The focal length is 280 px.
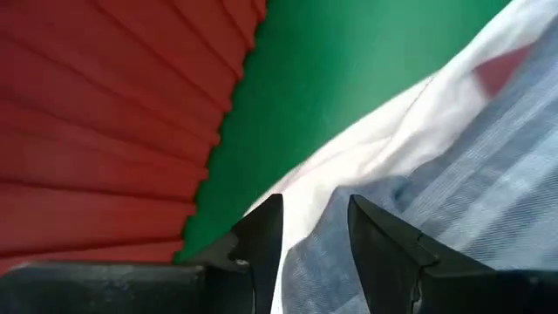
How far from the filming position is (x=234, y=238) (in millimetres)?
69

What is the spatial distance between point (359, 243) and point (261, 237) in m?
0.037

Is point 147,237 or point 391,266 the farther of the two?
point 147,237

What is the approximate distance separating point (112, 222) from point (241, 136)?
0.394ft

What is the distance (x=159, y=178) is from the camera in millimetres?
193

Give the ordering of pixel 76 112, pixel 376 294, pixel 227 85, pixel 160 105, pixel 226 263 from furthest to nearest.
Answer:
pixel 227 85
pixel 160 105
pixel 76 112
pixel 376 294
pixel 226 263

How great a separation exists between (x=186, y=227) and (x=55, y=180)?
0.418 feet

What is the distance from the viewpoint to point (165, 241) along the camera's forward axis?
218mm

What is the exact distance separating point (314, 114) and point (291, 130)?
0.023 m

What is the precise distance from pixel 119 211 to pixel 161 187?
0.114 feet

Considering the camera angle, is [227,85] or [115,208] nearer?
[115,208]

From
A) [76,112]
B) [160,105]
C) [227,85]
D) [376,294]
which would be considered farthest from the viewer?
[227,85]

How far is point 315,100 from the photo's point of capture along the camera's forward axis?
234 mm

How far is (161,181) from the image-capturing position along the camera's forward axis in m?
0.196

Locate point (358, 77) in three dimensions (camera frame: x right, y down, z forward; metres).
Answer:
(0.062, -0.066, 0.227)

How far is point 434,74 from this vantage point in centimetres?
20.5

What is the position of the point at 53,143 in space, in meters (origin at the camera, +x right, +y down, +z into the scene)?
(-0.101, -0.007, 0.123)

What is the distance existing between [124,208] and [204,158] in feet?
0.266

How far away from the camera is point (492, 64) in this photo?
0.174 metres

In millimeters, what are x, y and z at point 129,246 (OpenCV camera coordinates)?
(-99, 56, 182)

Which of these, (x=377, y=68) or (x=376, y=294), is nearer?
(x=376, y=294)

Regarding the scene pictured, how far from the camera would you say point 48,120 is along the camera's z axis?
119mm

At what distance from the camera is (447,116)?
0.585 ft
